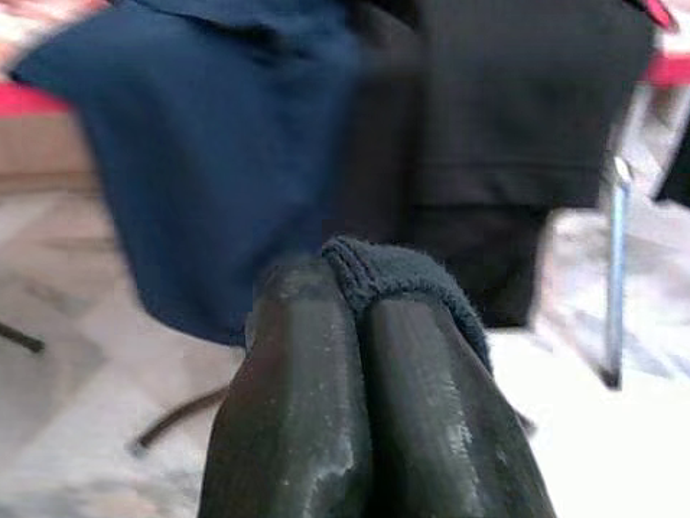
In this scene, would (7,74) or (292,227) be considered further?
(292,227)

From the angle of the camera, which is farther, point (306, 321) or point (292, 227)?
point (292, 227)

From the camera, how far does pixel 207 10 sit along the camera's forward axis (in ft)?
0.863

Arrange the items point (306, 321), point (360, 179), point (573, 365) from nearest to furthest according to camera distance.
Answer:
point (306, 321), point (360, 179), point (573, 365)

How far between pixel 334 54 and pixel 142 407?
32.85 inches

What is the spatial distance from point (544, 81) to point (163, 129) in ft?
0.621

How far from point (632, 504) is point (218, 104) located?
908 mm

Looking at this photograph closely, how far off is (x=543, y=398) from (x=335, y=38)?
2.942 ft

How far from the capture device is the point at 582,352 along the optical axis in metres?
1.124

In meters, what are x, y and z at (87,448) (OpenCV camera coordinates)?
(-0.405, 0.297, 0.896)

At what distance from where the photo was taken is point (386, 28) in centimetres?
28.8

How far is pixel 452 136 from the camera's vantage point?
0.298 m

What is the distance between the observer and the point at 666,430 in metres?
1.004

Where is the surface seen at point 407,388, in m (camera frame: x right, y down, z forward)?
(0.007, 0.014, 0.063)

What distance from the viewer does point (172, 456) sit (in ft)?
2.946

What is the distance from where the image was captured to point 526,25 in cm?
29.4

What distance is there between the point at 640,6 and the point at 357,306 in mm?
330

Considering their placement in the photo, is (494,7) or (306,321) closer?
(306,321)

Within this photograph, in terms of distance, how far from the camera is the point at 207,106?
0.871 ft

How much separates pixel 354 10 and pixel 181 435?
0.797 metres

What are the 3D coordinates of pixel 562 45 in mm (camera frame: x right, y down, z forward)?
(108, -107, 295)

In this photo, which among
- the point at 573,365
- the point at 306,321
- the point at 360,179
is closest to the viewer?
the point at 306,321

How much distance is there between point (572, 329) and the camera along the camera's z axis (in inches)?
46.05
